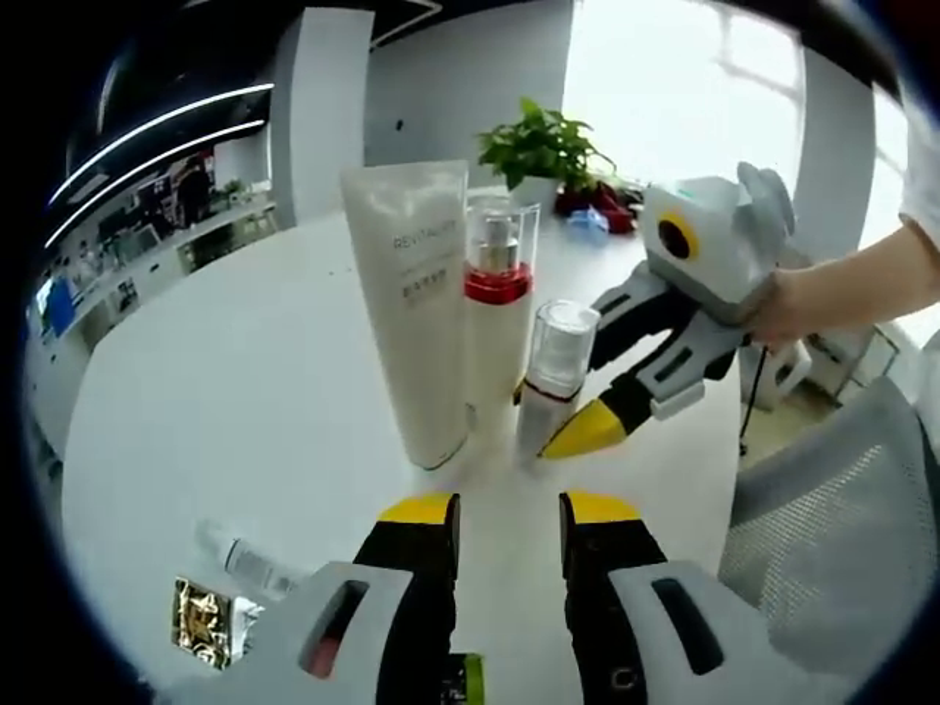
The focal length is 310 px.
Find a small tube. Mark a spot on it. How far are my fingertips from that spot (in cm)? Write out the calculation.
Where the fingertips would meet: at (495, 482), depth ≈ 12.4 cm
Small tube: at (566, 323), depth ≈ 14.1 cm
Forward = object depth - fingertip depth = 14.1 - 12.4 = 1.7 cm
Right of the fingertips ≈ 3.3 cm
Down from the fingertips ≈ -6.8 cm
Straight-line distance = sqrt(forward^2 + right^2 + down^2) = sqrt(1.7^2 + 3.3^2 + (-6.8)^2) = 7.7 cm
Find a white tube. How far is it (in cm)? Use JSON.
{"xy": [406, 212], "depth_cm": 9.2}
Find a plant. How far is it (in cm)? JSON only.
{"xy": [547, 146], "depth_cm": 72.2}
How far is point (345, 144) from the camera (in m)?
1.907
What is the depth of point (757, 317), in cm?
13.7
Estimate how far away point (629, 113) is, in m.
1.492
